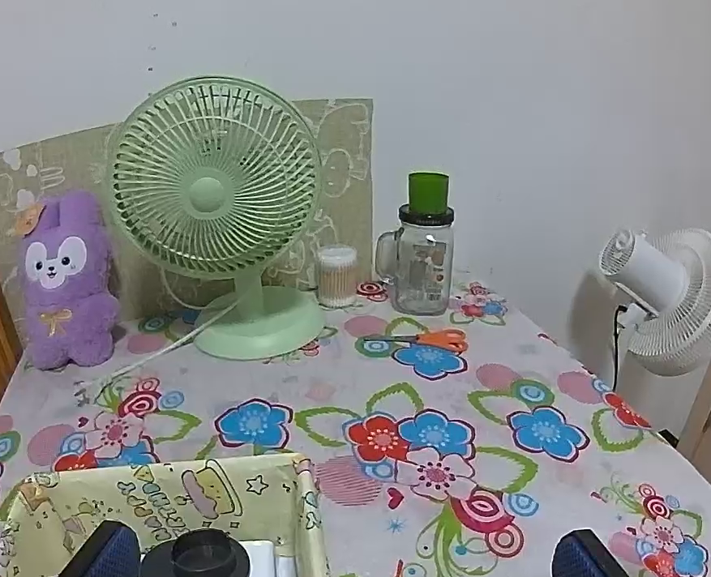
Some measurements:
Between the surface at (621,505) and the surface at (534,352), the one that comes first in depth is the surface at (621,505).
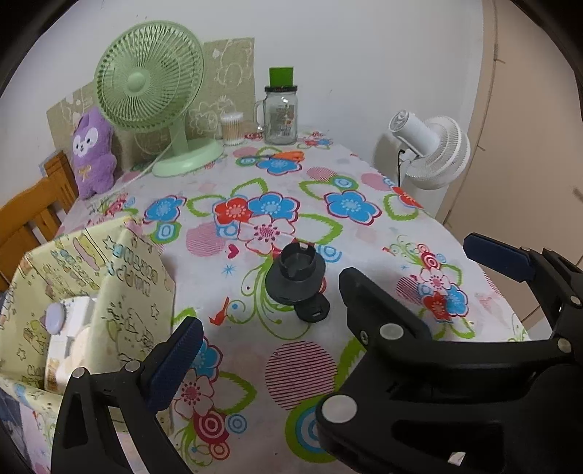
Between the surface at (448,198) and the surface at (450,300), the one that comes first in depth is the surface at (450,300).
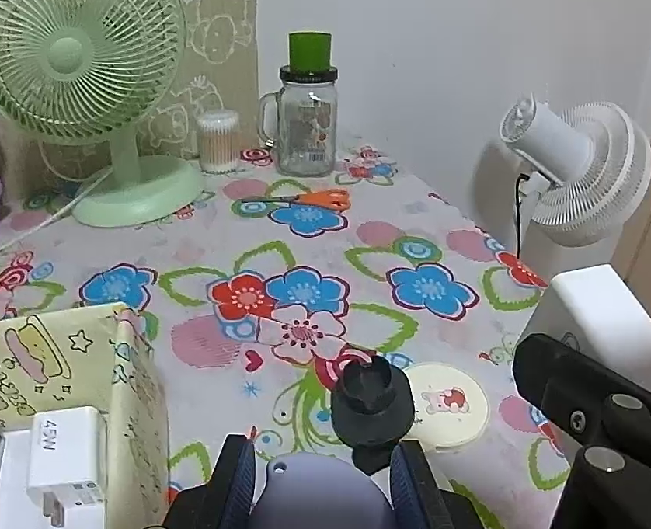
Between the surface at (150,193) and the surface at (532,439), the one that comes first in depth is the surface at (532,439).
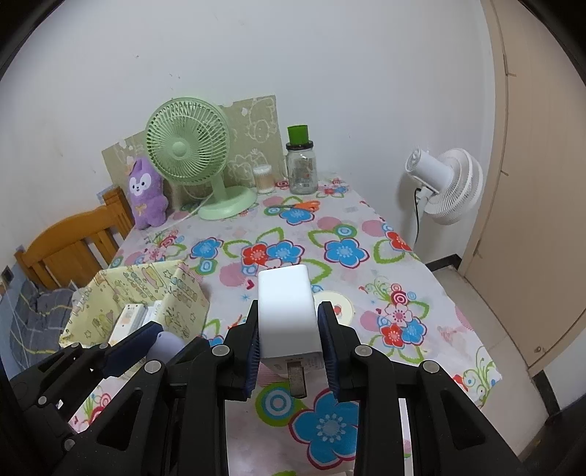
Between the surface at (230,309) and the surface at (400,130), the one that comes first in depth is the surface at (230,309).
